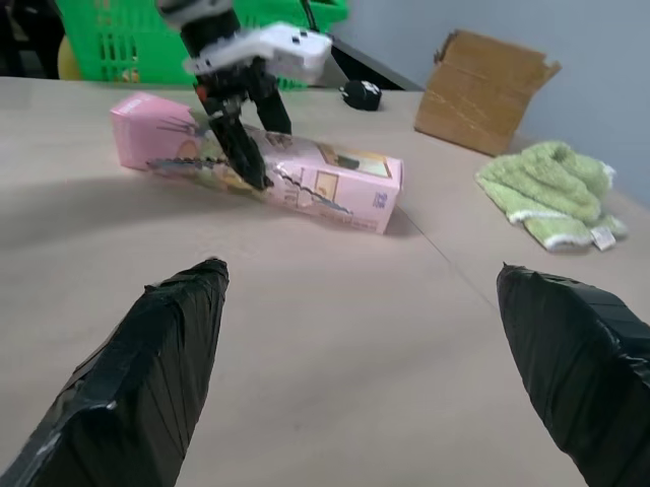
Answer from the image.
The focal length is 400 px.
Input: If you measured from the camera, would the spot at pixel (128, 157) or the spot at pixel (618, 237) be closer?
1) the spot at pixel (618, 237) 2) the spot at pixel (128, 157)
Output: 2)
Input: Which is further off, the spot at pixel (367, 256) or the spot at pixel (605, 352)?
1) the spot at pixel (367, 256) 2) the spot at pixel (605, 352)
Output: 1)
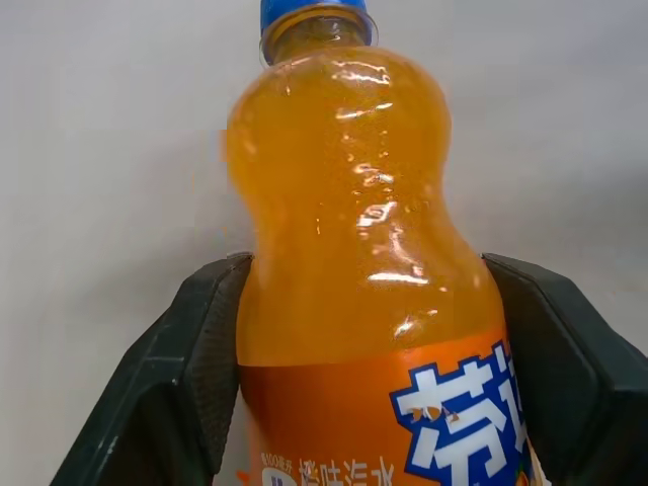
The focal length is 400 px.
Input: Which is further off, the spot at pixel (436, 432) or the spot at pixel (290, 52)?
1) the spot at pixel (290, 52) 2) the spot at pixel (436, 432)
Output: 1)
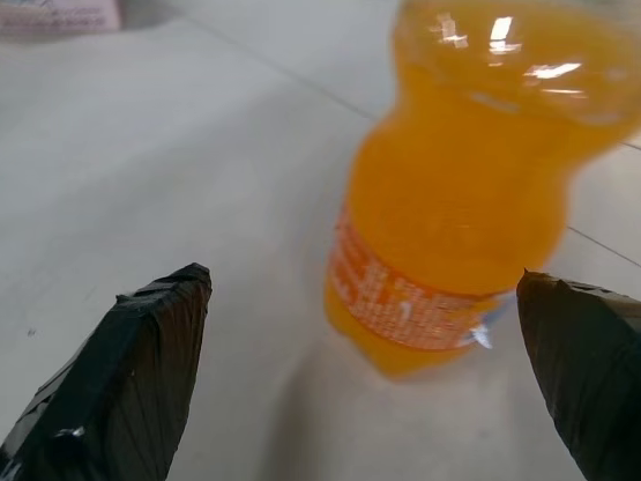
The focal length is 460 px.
Input: Which is further off, the spot at pixel (230, 37) or the spot at pixel (627, 371)?
1) the spot at pixel (627, 371) 2) the spot at pixel (230, 37)
Output: 2)
